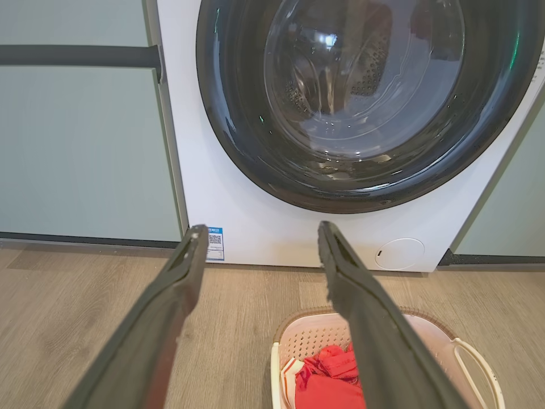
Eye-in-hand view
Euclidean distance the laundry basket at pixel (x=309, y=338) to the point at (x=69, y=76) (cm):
58.7
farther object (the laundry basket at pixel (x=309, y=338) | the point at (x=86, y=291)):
point at (x=86, y=291)
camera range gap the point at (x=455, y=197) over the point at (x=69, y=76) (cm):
13.7
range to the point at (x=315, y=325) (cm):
47.7
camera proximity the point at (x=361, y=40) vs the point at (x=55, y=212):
point at (x=361, y=40)
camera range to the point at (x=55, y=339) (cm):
54.4
